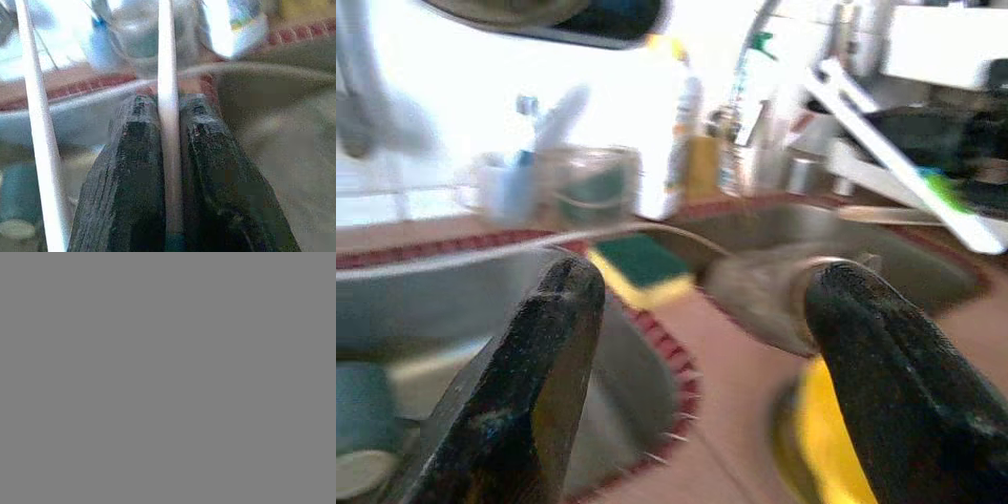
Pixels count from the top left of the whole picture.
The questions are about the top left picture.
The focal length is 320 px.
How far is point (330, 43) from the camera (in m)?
0.429
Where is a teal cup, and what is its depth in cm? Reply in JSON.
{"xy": [17, 200], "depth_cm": 48.3}
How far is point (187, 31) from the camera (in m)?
0.405
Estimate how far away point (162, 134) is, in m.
0.082
